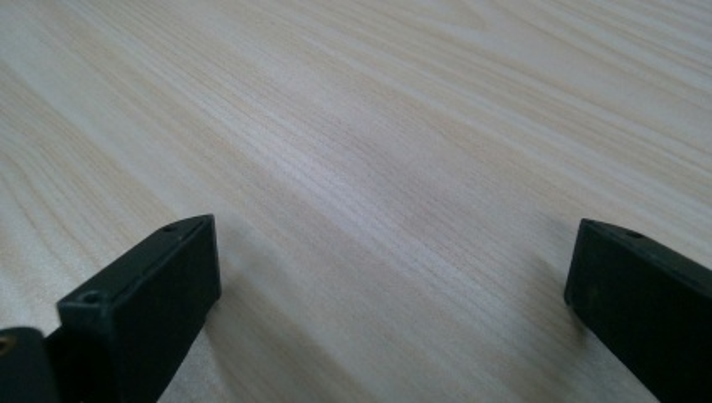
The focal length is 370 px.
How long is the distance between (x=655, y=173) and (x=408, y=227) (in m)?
0.08

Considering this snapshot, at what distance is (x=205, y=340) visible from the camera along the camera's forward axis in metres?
0.09

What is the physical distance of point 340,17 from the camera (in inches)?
5.86

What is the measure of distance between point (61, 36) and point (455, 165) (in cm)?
16.1

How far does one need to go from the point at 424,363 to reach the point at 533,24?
0.14 metres

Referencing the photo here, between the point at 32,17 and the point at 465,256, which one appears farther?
the point at 32,17

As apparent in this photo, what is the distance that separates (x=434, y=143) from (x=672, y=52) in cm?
10.5

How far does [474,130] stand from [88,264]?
124mm

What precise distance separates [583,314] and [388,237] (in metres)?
0.05

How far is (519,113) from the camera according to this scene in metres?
0.13

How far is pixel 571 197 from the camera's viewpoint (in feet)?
0.36

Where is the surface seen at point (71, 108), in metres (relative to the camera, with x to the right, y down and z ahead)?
(-0.100, -0.033, 0.127)

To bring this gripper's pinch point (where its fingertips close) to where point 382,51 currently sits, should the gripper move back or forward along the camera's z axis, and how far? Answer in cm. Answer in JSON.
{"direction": "forward", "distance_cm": 2.7}

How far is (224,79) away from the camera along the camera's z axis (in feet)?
0.44

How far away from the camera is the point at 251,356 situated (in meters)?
0.09

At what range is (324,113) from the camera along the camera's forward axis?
4.94 inches

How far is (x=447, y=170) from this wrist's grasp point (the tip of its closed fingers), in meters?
0.03

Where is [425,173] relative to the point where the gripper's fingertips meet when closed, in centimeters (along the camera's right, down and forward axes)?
(1.3, -1.5, 0.2)

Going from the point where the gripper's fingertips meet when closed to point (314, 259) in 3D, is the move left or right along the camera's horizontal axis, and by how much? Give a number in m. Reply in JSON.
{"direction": "left", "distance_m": 0.020}

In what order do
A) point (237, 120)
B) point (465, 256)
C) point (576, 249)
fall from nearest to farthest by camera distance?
point (576, 249), point (465, 256), point (237, 120)

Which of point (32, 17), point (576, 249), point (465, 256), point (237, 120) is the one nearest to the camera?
point (576, 249)

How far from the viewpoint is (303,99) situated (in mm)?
128

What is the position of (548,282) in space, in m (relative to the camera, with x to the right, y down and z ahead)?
(0.052, 0.022, 0.099)

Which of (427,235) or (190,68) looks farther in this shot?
(190,68)

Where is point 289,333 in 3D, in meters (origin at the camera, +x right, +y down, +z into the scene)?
(-0.017, 0.034, 0.093)

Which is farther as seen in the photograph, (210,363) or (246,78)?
(246,78)

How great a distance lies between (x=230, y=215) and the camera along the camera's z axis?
0.354 ft
